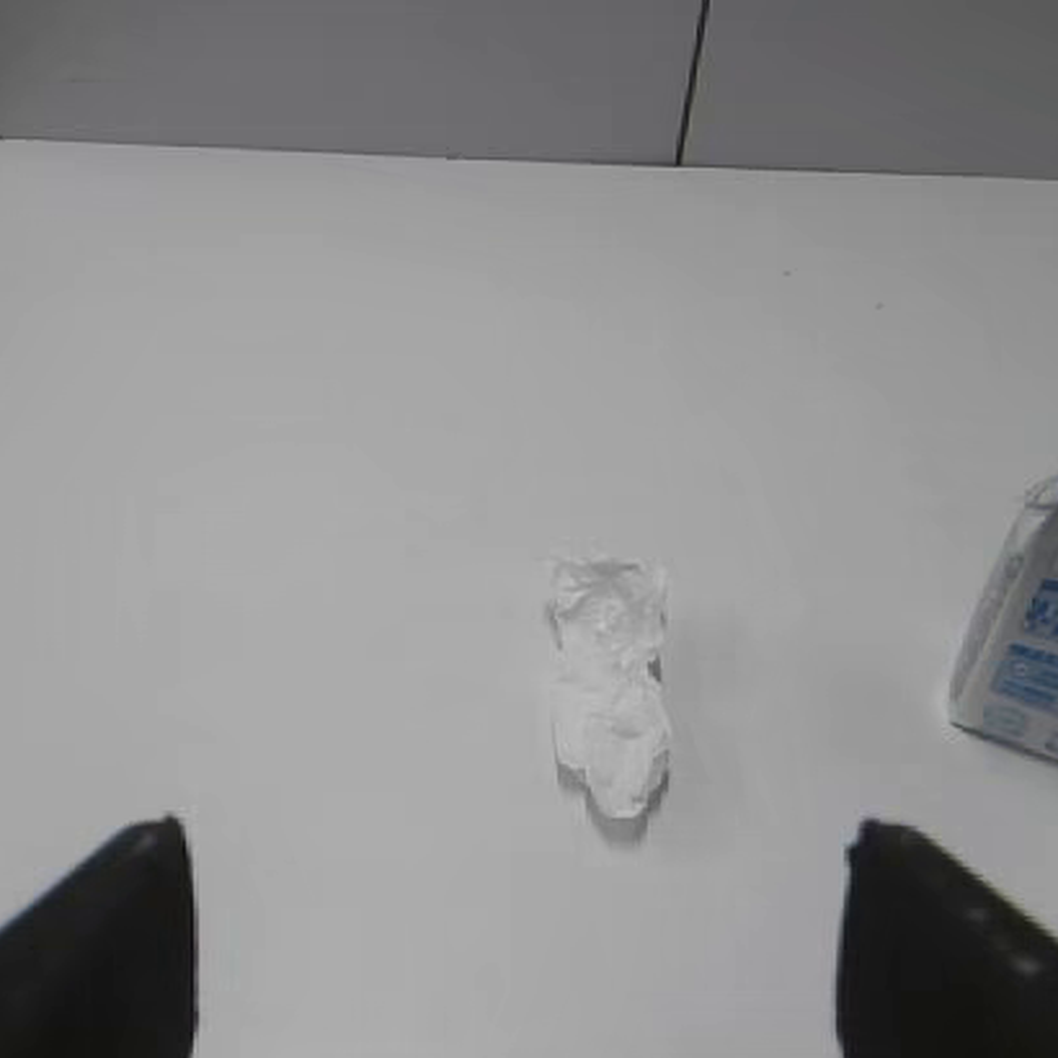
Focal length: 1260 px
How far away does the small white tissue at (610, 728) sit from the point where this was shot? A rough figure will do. Approximately 0.42 m.
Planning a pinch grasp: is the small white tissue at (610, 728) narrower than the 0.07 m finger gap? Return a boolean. True
